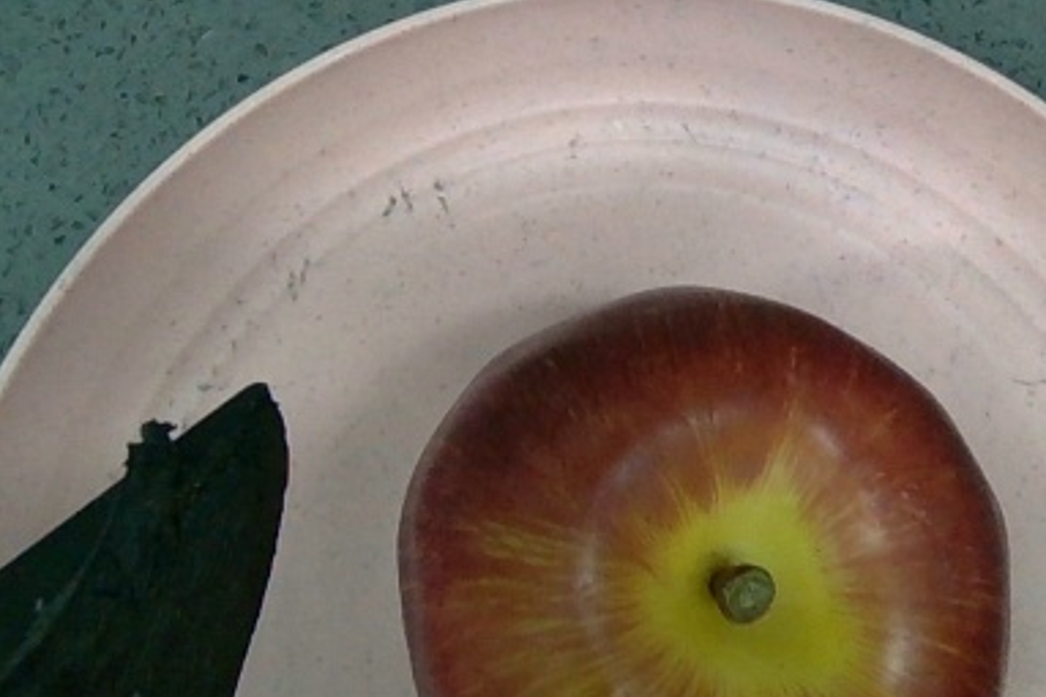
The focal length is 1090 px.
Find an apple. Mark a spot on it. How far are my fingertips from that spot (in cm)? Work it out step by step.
Where the fingertips would meet: at (739, 429), depth ≈ 10.2 cm
Apple: at (705, 545), depth ≈ 12.1 cm
Ahead = object depth - fingertip depth = 12.1 - 10.2 = 1.9 cm
Right of the fingertips ≈ -0.2 cm
Down from the fingertips ≈ 1.6 cm
Total distance = √(ahead² + right² + down²) = √(1.9² + (-0.2)² + 1.6²) = 2.5 cm
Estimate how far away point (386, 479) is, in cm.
19.0
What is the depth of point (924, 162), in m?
0.207
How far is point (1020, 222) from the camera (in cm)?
20.4
